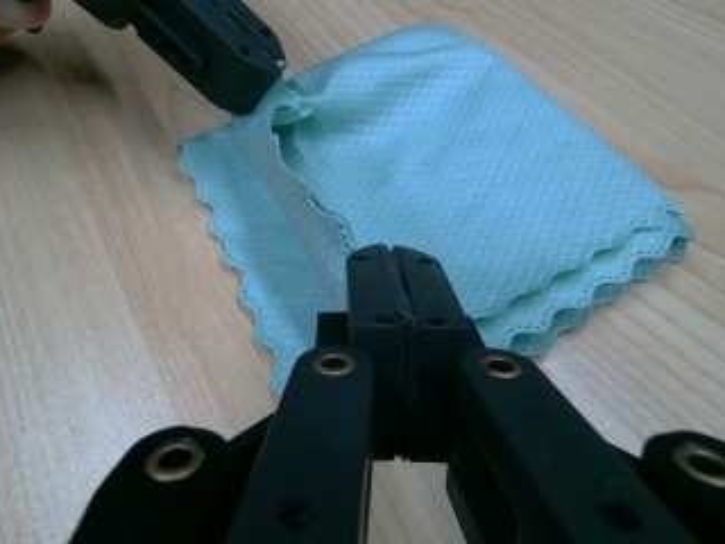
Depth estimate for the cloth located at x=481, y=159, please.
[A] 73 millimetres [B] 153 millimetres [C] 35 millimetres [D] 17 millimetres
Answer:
B
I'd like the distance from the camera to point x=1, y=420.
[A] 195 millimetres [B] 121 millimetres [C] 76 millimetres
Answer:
B
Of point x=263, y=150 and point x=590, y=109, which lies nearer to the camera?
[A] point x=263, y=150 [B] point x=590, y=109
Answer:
A
